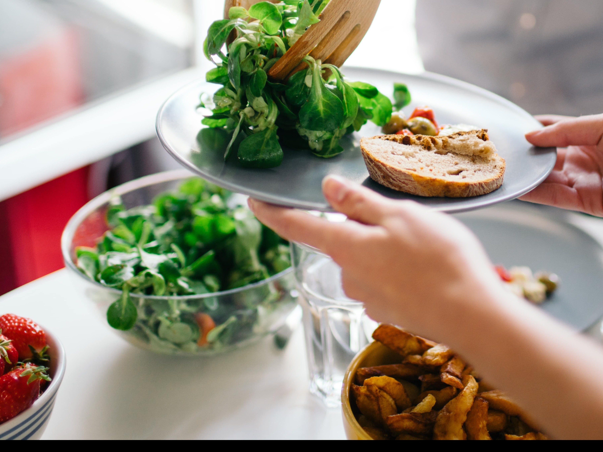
How far is the slice of bread at <435, 163> located from the water glass at <328, 323>?
The direct distance between the slice of bread at <435, 163> and the water glass at <328, 323> works out to 6.0 inches.
Tell me how wide the glass salad bowl at <175, 311> is.
The glass salad bowl at <175, 311> has a width of 7.6 inches.
How long is the slice of bread at <435, 163> in reality?
Judging from the image, the slice of bread at <435, 163> is about 4.2 inches long.
Please, the length of the water glass at <328, 323>?
The maximum extent of the water glass at <328, 323> is roughly 4.9 inches.
